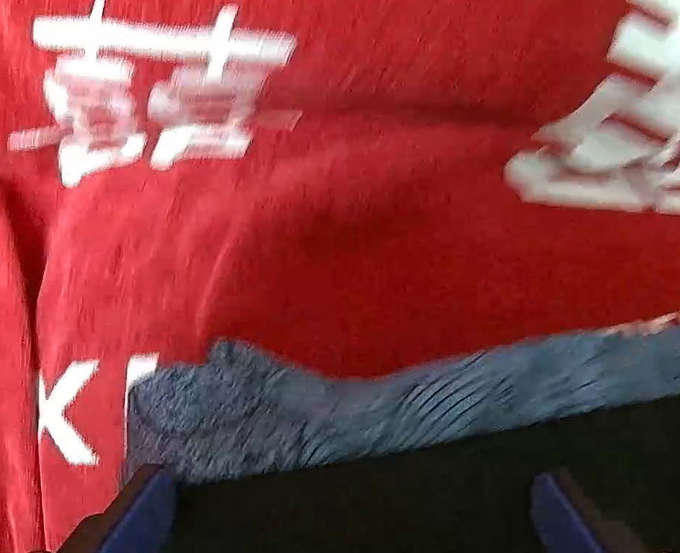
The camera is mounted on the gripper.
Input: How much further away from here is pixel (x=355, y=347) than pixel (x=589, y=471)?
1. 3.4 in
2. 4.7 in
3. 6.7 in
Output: 1
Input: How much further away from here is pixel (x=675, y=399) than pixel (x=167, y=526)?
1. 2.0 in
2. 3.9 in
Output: 1
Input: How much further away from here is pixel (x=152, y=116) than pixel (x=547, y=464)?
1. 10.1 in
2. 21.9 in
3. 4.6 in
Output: 3
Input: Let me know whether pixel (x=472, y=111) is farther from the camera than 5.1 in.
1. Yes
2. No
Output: 1
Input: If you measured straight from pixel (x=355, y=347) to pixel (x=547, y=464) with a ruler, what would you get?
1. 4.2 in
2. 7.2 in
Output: 1
